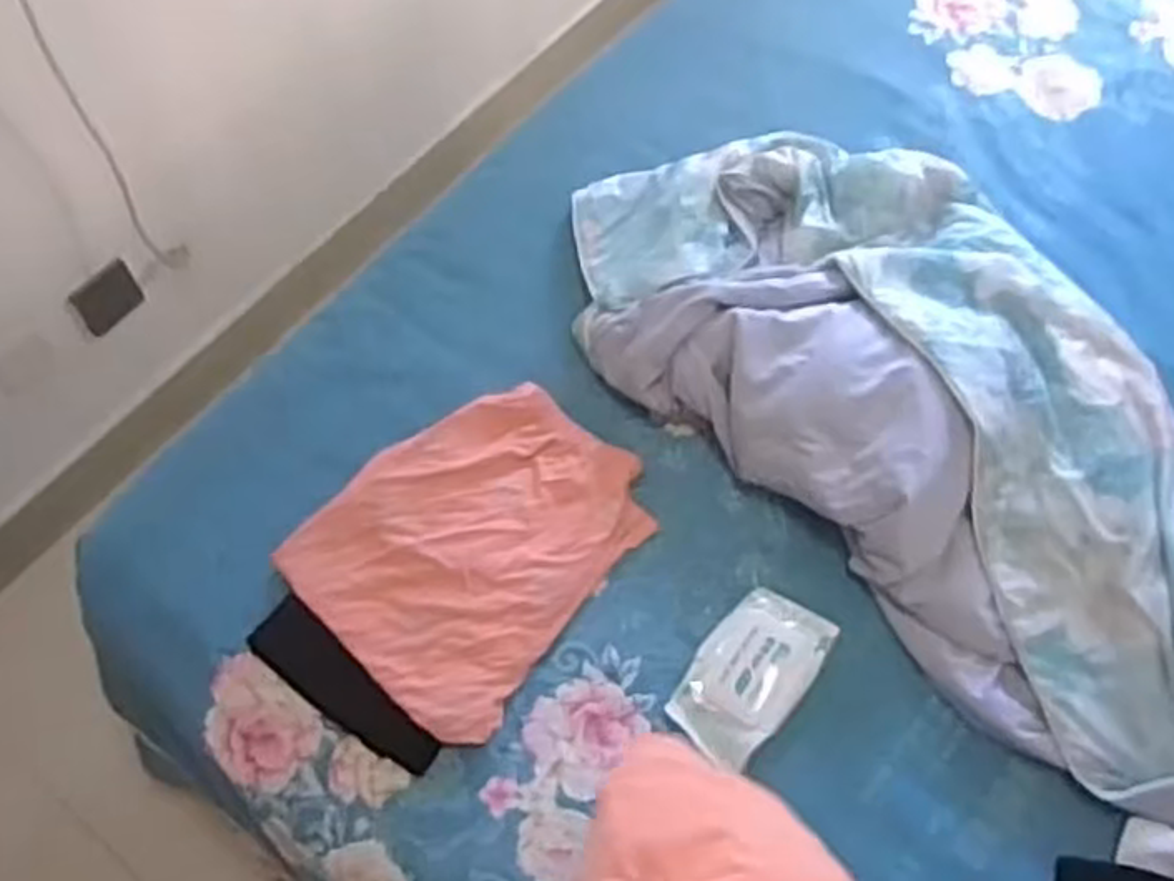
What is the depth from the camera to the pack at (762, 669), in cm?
102.5
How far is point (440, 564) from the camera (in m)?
1.069
